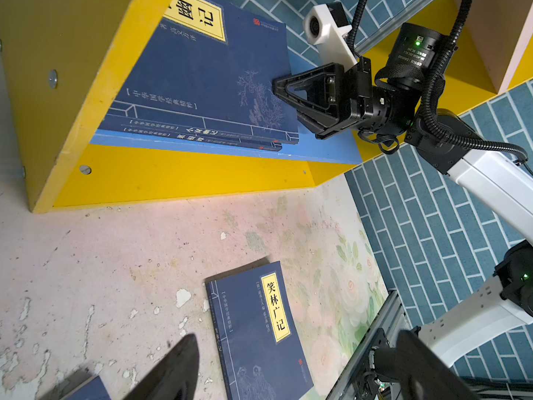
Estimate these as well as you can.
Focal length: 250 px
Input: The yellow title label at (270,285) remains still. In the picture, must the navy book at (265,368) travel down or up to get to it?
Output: Up.
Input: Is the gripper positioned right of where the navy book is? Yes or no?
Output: Yes.
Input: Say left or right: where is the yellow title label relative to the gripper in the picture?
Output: Left.
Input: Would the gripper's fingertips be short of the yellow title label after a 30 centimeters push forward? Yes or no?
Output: No.
